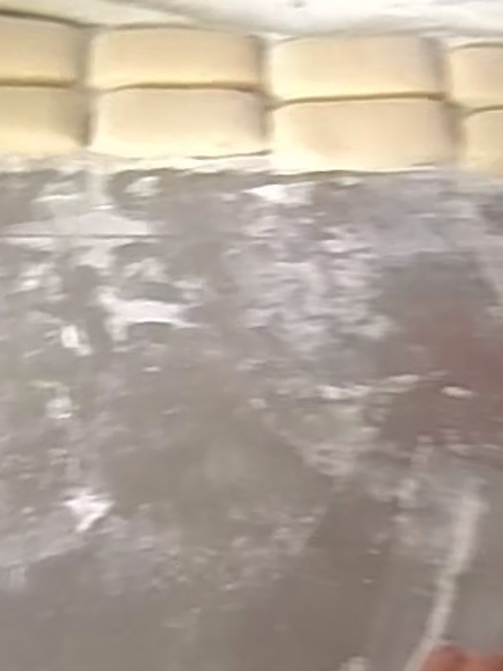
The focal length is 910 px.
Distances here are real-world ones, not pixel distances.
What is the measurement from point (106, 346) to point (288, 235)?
0.452 ft

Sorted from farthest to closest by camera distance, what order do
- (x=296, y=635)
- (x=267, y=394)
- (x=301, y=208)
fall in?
(x=301, y=208) → (x=267, y=394) → (x=296, y=635)

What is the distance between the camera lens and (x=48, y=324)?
0.531 meters

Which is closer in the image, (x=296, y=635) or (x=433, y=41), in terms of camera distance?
(x=296, y=635)

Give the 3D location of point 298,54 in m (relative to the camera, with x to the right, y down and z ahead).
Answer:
(0.032, -0.197, 0.639)

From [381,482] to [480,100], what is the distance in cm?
28.8

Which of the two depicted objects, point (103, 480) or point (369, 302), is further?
point (369, 302)

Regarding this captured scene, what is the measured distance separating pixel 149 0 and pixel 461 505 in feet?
1.339

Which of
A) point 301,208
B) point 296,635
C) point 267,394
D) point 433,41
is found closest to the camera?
point 296,635

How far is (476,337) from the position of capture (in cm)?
55.9

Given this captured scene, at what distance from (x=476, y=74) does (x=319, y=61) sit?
10.9 centimetres

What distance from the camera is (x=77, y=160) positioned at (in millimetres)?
588

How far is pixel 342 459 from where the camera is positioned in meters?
0.512

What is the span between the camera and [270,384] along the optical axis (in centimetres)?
53.0

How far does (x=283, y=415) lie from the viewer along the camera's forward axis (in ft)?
1.710

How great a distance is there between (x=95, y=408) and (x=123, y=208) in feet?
0.460

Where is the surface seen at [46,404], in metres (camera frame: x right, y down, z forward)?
(-0.116, 0.039, 0.508)

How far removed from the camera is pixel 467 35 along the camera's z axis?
0.667 metres

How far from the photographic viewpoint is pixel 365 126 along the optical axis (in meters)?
0.620

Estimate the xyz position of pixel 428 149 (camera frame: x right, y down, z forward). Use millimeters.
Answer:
(117, -125, 621)

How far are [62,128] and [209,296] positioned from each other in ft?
0.519

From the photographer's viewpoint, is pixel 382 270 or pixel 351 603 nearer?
pixel 351 603

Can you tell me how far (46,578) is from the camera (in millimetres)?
464
